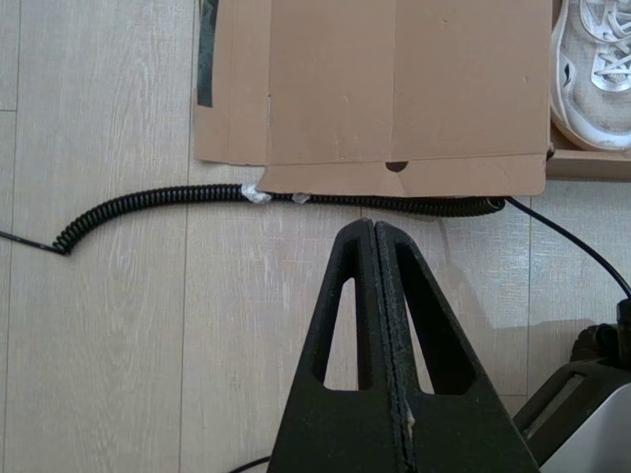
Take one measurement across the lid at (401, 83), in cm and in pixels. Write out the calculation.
Physical size ~ 39.8 cm
Endpoints: (195, 83), (549, 83)
Size in the image = 549 - 195 = 354 px
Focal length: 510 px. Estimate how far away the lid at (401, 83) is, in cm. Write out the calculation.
Distance from the camera = focal length * physical size / size in the image = 510 * 39.8 / 354 = 57.3 cm
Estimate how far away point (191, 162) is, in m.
0.617
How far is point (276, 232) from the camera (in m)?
0.619
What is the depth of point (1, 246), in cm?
61.6
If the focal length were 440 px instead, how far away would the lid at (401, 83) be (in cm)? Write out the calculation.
Distance from the camera = focal length * physical size / size in the image = 440 * 39.8 / 354 = 49.5 cm
